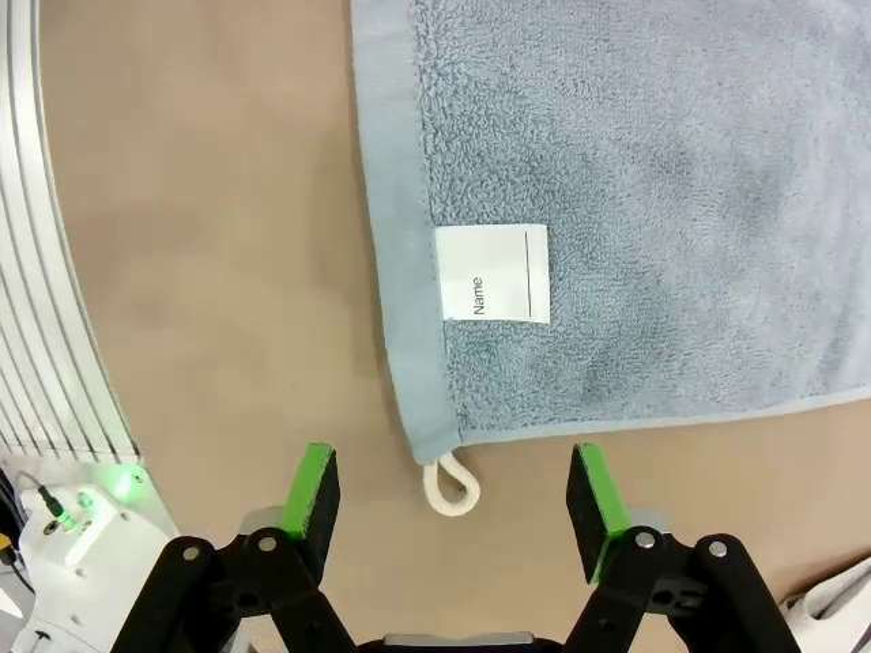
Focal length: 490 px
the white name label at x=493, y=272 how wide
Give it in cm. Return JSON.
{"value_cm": 3.4}
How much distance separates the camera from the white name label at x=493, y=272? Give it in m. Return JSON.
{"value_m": 0.151}
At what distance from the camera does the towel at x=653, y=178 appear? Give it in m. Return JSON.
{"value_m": 0.136}
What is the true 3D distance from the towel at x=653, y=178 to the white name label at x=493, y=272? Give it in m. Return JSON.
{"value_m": 0.059}
